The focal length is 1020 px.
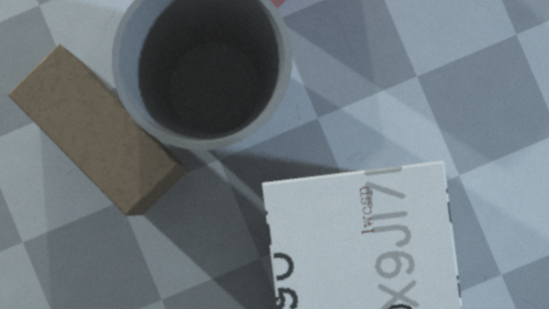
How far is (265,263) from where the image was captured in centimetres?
51.8

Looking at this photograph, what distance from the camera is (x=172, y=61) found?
50.9cm

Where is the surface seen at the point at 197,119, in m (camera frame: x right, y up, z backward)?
(-0.039, 0.018, -0.518)

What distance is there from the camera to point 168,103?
507 millimetres

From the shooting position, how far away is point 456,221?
51.9cm

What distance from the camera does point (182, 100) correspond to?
51.8 centimetres

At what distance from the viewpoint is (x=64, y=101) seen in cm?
45.9

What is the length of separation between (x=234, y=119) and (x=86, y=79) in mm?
88

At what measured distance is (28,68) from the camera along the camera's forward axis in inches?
20.58

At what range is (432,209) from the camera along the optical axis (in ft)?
1.159

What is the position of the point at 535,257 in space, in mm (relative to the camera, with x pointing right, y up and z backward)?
(132, -52, -519)

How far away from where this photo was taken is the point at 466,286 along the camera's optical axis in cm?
51.8

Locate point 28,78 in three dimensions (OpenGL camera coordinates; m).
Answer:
(-0.111, 0.034, -0.459)
